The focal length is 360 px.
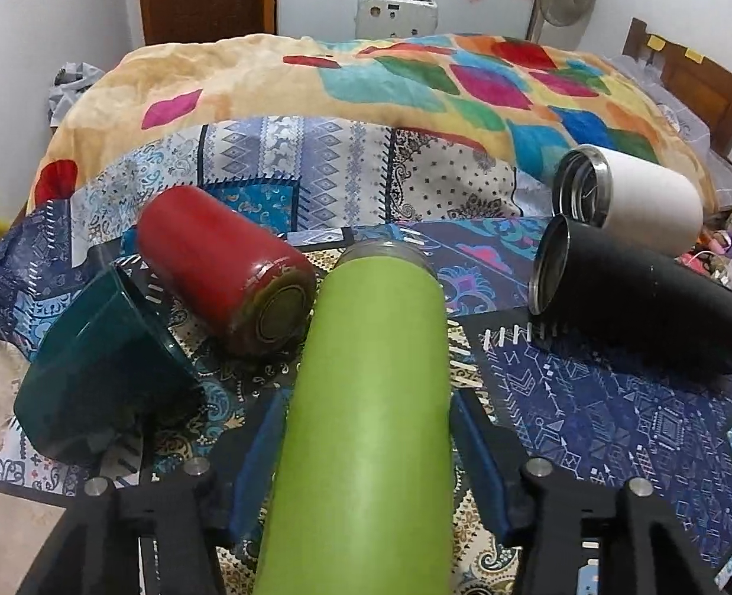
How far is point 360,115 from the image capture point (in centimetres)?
40.4

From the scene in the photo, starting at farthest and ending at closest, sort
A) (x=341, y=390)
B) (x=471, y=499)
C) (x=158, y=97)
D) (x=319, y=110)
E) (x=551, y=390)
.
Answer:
(x=158, y=97) → (x=319, y=110) → (x=551, y=390) → (x=471, y=499) → (x=341, y=390)

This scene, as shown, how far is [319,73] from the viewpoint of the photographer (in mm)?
443

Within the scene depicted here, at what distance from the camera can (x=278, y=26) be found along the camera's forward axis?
1.474 metres

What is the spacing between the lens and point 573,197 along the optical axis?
244 millimetres

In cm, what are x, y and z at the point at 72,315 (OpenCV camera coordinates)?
(-12.6, 0.7, 11.8)

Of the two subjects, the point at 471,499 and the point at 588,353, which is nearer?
the point at 471,499

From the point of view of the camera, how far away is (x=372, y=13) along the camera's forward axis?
122.9cm

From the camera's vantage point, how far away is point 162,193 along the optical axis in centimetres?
18.5

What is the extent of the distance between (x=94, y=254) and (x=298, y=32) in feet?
5.797

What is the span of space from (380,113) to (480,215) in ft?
0.620

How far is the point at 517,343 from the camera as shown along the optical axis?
198mm

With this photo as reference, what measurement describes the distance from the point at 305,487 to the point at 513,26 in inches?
92.75

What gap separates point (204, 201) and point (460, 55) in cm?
72.7

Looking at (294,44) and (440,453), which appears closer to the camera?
(440,453)

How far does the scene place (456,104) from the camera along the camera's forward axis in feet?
1.620

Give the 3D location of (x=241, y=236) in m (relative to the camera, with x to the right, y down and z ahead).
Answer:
(-0.059, -0.029, 0.165)

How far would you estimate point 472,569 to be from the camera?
118 mm

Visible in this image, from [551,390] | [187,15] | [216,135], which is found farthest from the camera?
[187,15]

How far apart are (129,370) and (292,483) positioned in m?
0.079

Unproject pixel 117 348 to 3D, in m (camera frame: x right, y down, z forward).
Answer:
(-0.095, 0.019, 0.114)

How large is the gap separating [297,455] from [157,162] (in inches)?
15.96

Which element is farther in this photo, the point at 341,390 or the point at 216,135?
the point at 216,135
